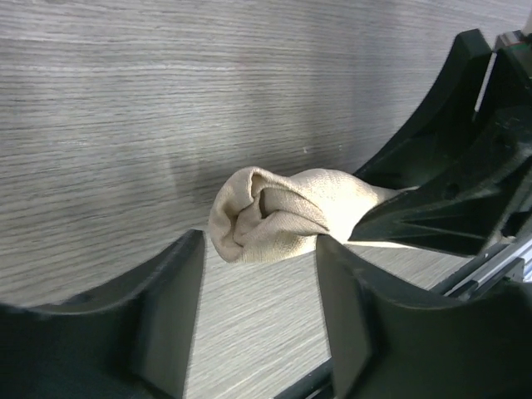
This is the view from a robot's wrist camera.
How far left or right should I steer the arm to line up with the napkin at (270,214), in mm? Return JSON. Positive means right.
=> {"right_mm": 5}
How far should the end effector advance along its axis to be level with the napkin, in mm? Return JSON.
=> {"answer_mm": 10}
